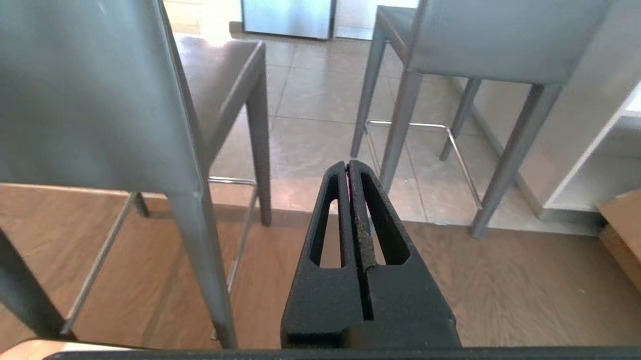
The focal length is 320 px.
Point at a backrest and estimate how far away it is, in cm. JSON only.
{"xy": [511, 40], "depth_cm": 66.4}
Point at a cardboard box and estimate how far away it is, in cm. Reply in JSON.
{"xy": [619, 210], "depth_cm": 97.4}
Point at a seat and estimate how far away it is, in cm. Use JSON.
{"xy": [123, 99], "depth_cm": 27.8}
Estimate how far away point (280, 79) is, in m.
1.861
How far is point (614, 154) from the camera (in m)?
1.291
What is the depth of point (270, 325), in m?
0.805
